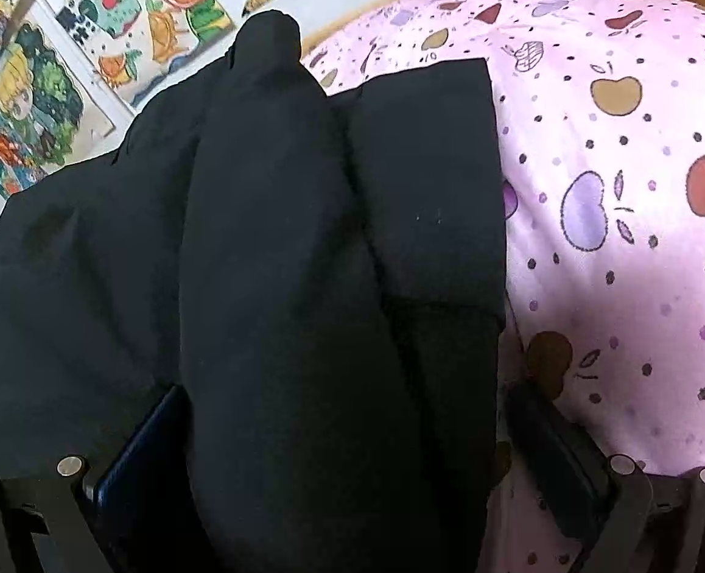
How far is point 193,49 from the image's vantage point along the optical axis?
0.498 meters

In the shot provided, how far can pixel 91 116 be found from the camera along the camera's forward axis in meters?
0.565

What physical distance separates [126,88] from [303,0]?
35.8 cm

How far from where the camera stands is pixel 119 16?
43.3 cm

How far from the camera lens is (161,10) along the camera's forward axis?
440 mm

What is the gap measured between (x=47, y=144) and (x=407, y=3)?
2.692ft

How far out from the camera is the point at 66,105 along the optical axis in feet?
1.765

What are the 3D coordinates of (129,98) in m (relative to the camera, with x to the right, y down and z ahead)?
(-0.414, -0.346, 0.551)

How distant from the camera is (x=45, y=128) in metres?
0.568

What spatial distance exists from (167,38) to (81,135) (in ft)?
0.974

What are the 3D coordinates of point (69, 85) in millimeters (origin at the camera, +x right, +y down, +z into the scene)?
(-560, -394, 510)

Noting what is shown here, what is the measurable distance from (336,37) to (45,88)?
69.5 cm

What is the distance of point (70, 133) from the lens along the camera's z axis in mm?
585

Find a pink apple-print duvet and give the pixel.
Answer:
(677, 231)

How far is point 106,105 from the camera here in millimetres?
554
